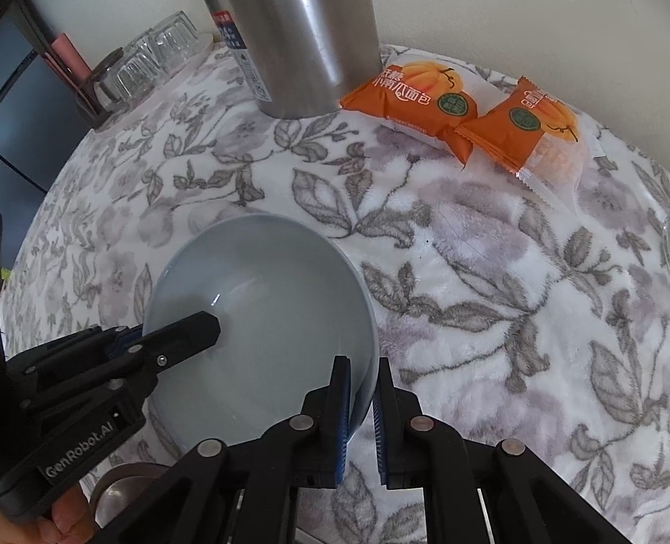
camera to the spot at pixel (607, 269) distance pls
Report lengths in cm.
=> 13 cm.
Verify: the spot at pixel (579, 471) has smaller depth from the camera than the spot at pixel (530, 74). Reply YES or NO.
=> YES.
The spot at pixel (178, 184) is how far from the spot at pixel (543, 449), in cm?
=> 34 cm.
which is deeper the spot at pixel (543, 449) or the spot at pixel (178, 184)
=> The spot at pixel (178, 184).
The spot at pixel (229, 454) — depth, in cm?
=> 6 cm.
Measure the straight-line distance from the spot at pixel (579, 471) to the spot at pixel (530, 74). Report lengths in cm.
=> 35 cm.
